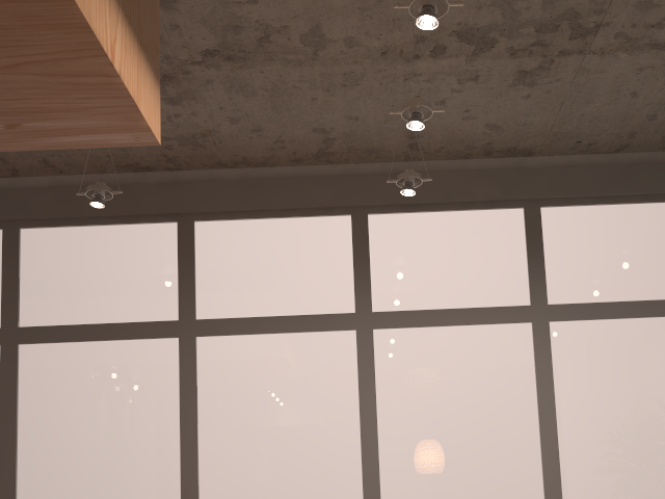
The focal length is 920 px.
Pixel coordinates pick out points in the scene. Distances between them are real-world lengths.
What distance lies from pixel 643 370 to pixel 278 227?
2.27 m

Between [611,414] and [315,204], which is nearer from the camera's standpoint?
[611,414]

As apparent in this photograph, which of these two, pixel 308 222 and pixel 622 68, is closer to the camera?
pixel 622 68

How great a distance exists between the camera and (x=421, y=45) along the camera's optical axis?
396 centimetres

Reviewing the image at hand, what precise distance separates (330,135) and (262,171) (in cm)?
61

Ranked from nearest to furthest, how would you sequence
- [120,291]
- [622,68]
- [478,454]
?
[622,68]
[478,454]
[120,291]

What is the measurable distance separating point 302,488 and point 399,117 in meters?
2.09

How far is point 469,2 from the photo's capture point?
387cm

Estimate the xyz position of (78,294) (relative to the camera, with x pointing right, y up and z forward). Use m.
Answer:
(-1.47, -0.27, 5.40)

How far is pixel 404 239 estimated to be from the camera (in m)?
5.41

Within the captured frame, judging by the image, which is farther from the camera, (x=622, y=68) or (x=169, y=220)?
(x=169, y=220)

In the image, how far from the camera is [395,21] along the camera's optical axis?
4001 millimetres

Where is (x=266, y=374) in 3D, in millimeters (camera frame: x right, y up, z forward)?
(-379, -716, 5231)

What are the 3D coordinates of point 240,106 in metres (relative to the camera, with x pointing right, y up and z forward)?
(-0.46, 0.71, 4.76)

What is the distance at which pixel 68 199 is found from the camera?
18.1 ft

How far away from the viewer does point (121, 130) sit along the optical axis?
3.06 meters

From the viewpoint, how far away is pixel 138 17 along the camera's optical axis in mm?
2994

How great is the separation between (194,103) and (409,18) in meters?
1.27

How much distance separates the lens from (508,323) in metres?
5.25

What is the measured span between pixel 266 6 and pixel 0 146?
49.9 inches

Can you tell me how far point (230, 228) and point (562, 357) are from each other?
2.08 metres

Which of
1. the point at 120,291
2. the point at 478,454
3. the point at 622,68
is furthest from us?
the point at 120,291

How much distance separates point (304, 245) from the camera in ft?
17.8
